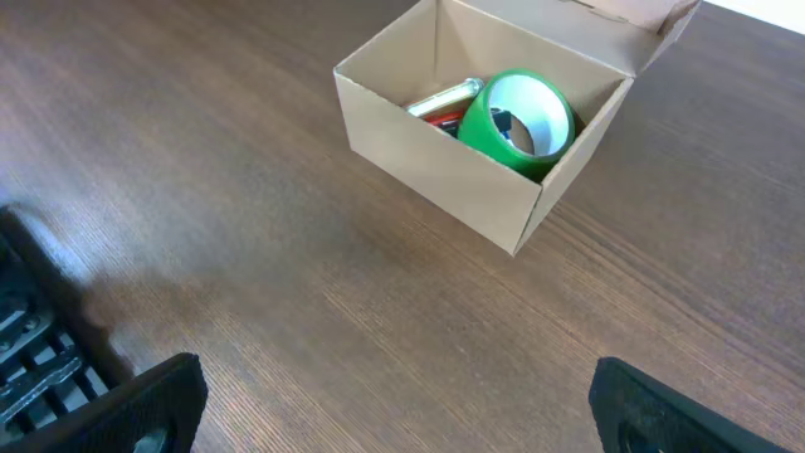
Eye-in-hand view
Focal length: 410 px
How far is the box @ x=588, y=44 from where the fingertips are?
It's 34.3 cm.
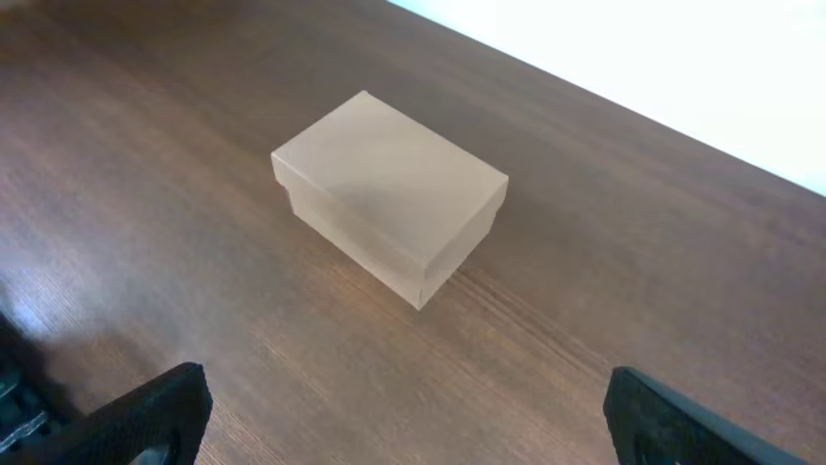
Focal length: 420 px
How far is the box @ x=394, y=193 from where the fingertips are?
It's 30.8 cm.
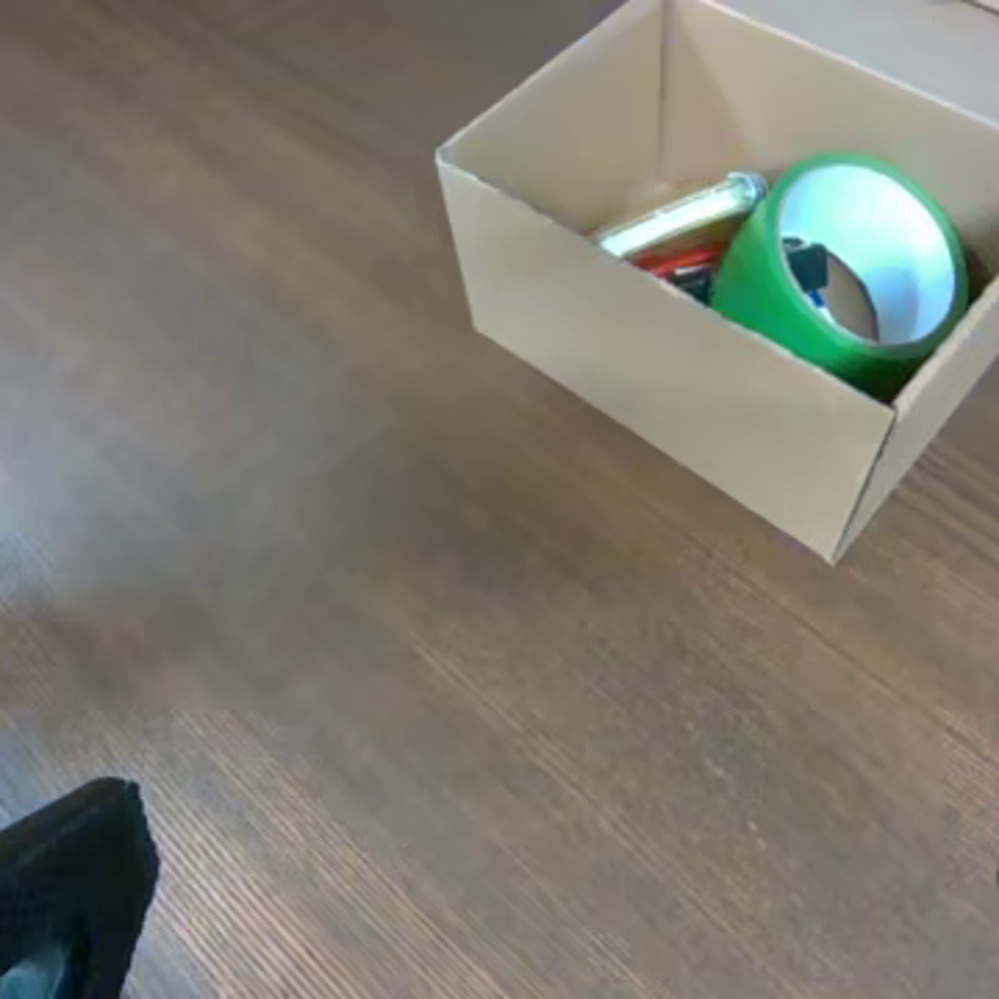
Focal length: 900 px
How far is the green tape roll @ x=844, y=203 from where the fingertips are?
It's 33.1 cm.
